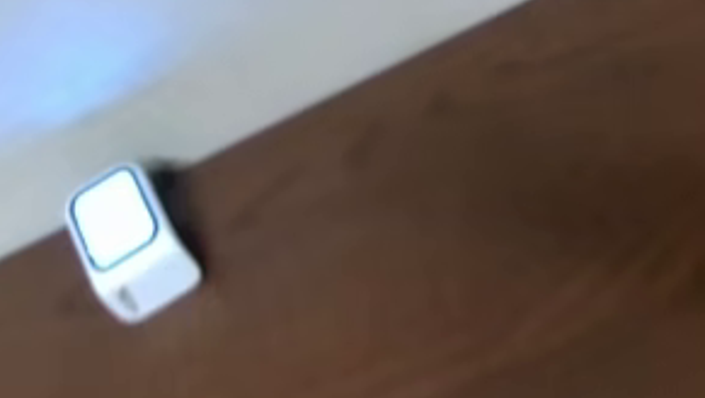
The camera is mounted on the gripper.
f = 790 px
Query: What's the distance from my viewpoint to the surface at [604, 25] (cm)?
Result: 77 centimeters.
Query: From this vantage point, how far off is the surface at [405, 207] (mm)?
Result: 733 millimeters.
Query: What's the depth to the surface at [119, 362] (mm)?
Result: 744 millimeters.
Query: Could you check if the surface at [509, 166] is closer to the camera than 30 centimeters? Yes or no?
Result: No.
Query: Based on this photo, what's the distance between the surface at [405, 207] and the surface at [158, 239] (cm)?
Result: 23 centimeters.
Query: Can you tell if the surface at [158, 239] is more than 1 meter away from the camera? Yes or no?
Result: No.
